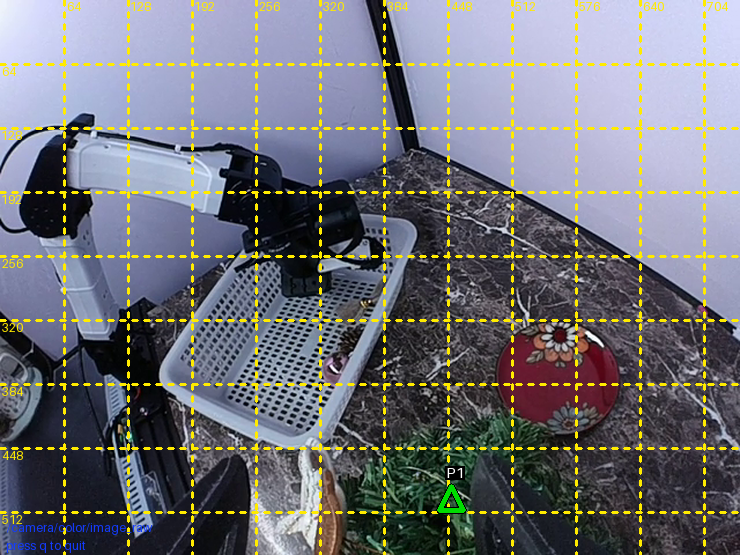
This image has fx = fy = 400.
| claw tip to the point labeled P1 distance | 11.2 centimeters |
